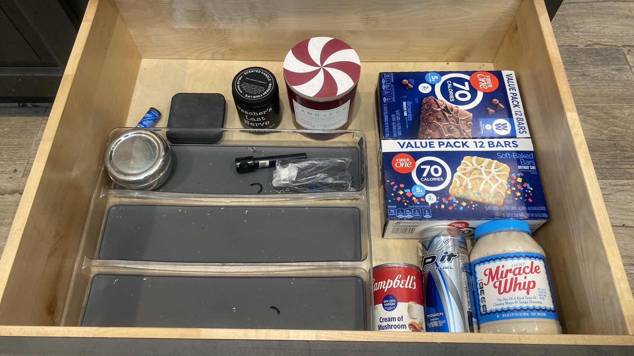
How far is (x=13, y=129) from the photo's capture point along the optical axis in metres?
1.16

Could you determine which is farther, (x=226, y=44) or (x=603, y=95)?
(x=603, y=95)

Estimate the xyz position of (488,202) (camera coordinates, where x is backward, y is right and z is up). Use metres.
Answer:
(-0.67, 0.26, -0.04)

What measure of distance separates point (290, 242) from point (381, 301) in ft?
0.56

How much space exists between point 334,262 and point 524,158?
0.35 metres

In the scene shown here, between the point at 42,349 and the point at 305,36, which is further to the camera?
the point at 305,36

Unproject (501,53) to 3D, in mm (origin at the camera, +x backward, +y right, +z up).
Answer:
(-871, 368, 247)

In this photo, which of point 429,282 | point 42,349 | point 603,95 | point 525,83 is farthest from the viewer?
point 603,95

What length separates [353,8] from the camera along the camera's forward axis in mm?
791

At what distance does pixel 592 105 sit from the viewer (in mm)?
1162

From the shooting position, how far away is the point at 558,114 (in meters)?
0.67

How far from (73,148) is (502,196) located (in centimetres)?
67

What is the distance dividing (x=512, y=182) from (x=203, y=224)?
1.63ft

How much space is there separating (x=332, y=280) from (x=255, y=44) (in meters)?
0.49

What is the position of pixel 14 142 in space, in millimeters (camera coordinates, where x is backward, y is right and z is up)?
(-1142, -791, 93)

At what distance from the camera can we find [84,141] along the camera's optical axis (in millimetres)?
707

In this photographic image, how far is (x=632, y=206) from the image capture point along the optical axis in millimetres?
1045

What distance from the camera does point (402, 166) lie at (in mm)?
698

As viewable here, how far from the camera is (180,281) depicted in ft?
2.20

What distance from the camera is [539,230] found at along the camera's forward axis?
0.71m

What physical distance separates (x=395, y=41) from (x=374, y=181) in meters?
0.29

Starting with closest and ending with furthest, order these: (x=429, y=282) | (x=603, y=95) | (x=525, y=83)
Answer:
(x=429, y=282), (x=525, y=83), (x=603, y=95)
